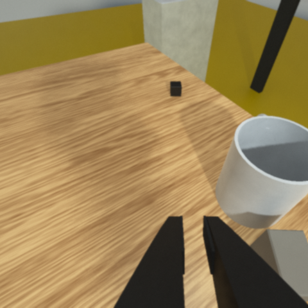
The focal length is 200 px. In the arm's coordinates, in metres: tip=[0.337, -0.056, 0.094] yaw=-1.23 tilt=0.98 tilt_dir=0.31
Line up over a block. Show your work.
Block: at (292, 261)
Going straight down, the gripper lands at: (180, 268)
Offset right in the image ≈ 0.089 m
Offset up in the image ≈ -0.005 m (as if seen from straight overhead; perspective puts the point's pixel above the landing spot)
Image right, in the arm's axes = (cos(yaw), sin(yaw)) = (cos(-1.23), sin(-1.23)) = (0.334, -0.942)
Image up, in the arm's axes = (-sin(yaw), cos(yaw)) = (0.942, 0.334)
Move = offset right × image right + offset up × image up = 0.089 × (0.334, -0.942) + (-0.005) × (0.942, 0.334) = (0.025, -0.086) m
Target = tip + move = (0.337, -0.056) + (0.025, -0.086) = (0.362, -0.142) m
Distance to move = √(0.025² + (-0.086)²) = 0.090 m
Lined up before moving (within 0.02 m)? 0.090 ≥ 0.02, so no
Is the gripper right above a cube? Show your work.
Cube: at (175, 88)
Going straight down, the gripper lands at: (180, 268)
Offset right in the image ≈ -0.003 m
Offset up in the image ≈ 0.302 m
Image right, in the arm's axes = (cos(yaw), sin(yaw)) = (cos(-1.23), sin(-1.23)) = (0.334, -0.942)
Image up, in the arm's axes = (-sin(yaw), cos(yaw)) = (0.942, 0.334)
Move = offset right × image right + offset up × image up = -0.003 × (0.334, -0.942) + 0.302 × (0.942, 0.334) = (0.283, 0.104) m
Target = tip + move = (0.337, -0.056) + (0.283, 0.104) = (0.620, 0.048) m
Distance to move = √(0.283² + 0.104²) = 0.302 m
Lined up (within 0.02 m)? 0.302 ≥ 0.02, so no
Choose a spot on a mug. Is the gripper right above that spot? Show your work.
Mug: at (276, 157)
Going straight down, the gripper lands at: (180, 268)
Offset right in the image ≈ 0.120 m
Offset up in the image ≈ 0.113 m
Image right, in the arm's axes = (cos(yaw), sin(yaw)) = (cos(-1.23), sin(-1.23)) = (0.334, -0.942)
Image up, in the arm's axes = (-sin(yaw), cos(yaw)) = (0.942, 0.334)
Move = offset right × image right + offset up × image up = 0.120 × (0.334, -0.942) + 0.113 × (0.942, 0.334) = (0.147, -0.075) m
Target = tip + move = (0.337, -0.056) + (0.147, -0.075) = (0.484, -0.131) m
Distance to move = √(0.147² + (-0.075)²) = 0.165 m
Lined up (within 0.02 m)? 0.165 ≥ 0.02, so no
